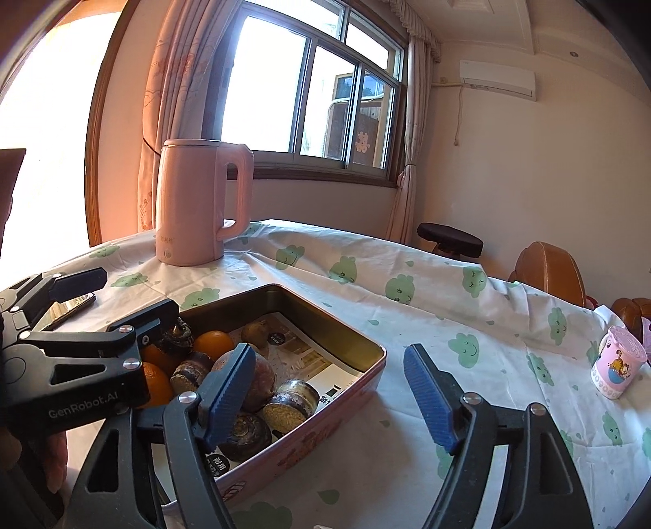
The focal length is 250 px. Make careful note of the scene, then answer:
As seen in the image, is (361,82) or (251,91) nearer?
(251,91)

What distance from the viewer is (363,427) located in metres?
0.170

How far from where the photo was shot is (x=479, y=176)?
189.6 centimetres

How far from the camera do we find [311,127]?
4.675ft

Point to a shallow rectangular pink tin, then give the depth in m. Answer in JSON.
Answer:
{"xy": [319, 437], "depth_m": 0.143}

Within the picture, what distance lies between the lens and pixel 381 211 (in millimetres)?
2148

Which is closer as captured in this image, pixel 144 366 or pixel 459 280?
pixel 144 366

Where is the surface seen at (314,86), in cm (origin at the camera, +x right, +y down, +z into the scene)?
(-8.9, -127.4, 127.3)

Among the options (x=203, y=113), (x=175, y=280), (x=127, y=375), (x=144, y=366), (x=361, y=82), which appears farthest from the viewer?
(x=361, y=82)

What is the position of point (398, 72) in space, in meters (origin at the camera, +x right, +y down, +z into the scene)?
(0.674, -1.999, 1.707)

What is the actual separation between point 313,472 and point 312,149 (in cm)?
171.1

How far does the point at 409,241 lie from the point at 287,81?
177.0cm

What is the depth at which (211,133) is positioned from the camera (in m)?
0.907

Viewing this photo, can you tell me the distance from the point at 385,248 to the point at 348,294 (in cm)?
11.0

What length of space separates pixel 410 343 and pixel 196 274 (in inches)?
12.67

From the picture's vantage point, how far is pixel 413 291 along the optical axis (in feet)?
1.158

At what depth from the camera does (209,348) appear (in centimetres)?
18.6

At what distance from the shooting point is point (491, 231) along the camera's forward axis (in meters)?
1.957
